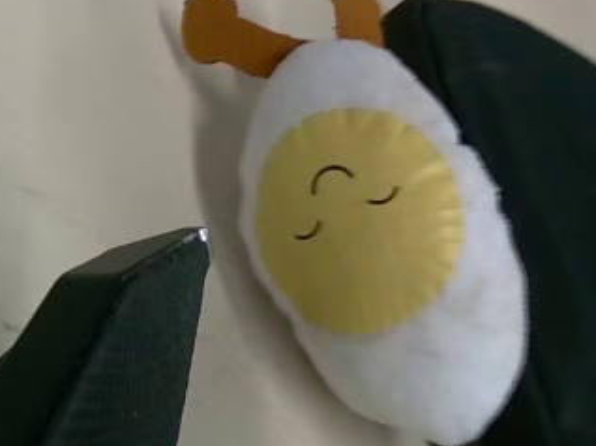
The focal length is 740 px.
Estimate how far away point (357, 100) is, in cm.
15.7
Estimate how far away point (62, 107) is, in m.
0.152
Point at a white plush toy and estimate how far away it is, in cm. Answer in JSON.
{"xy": [377, 238], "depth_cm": 14.6}
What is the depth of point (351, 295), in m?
0.146
